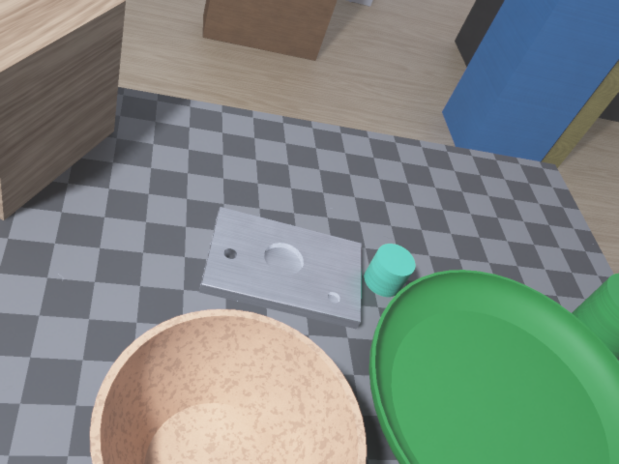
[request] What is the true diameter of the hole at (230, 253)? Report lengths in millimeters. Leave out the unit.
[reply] 10
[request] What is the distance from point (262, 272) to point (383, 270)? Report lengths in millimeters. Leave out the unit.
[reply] 90
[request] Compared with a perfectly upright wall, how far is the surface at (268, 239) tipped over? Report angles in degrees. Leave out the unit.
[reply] 89
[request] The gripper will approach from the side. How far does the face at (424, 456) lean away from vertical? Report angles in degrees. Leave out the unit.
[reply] 90
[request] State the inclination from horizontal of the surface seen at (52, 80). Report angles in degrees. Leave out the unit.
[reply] 90
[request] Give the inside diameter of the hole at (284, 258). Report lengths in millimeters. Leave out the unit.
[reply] 30
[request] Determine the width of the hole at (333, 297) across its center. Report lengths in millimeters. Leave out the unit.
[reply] 9
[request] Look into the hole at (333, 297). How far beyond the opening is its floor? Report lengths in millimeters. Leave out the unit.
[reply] 4
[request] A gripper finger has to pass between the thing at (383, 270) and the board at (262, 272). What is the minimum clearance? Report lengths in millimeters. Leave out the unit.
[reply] 6
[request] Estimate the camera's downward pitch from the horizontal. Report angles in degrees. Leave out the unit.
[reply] 45
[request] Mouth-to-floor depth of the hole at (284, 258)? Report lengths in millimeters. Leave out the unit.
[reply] 5
